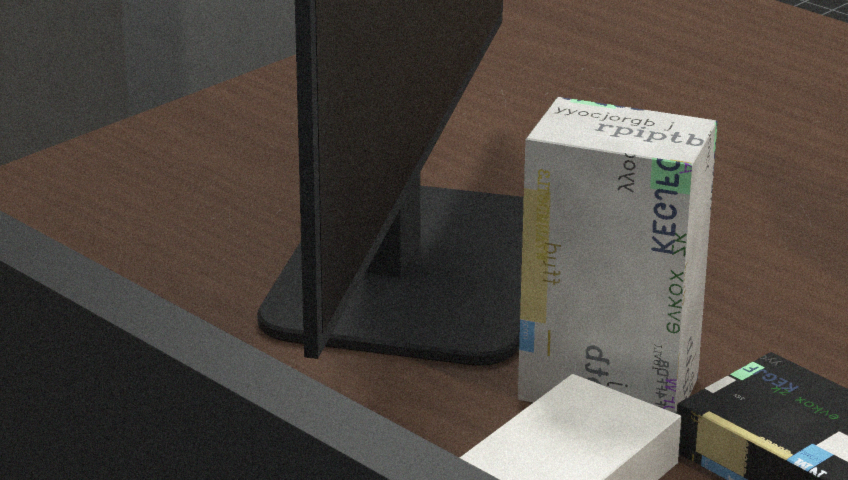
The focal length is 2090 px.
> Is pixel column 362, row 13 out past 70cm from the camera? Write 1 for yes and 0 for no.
1
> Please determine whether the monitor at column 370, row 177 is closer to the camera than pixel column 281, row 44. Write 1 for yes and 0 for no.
1
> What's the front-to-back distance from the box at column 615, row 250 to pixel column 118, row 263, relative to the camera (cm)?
The depth of pixel column 118, row 263 minus the depth of the box at column 615, row 250 comes out to 22cm.
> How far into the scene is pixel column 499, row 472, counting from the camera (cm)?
Along the camera's viewing axis, pixel column 499, row 472 is 113cm out.
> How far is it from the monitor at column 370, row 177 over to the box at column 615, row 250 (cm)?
The distance separating the monitor at column 370, row 177 and the box at column 615, row 250 is roughly 15cm.
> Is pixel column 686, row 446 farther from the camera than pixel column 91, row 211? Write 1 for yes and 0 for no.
0
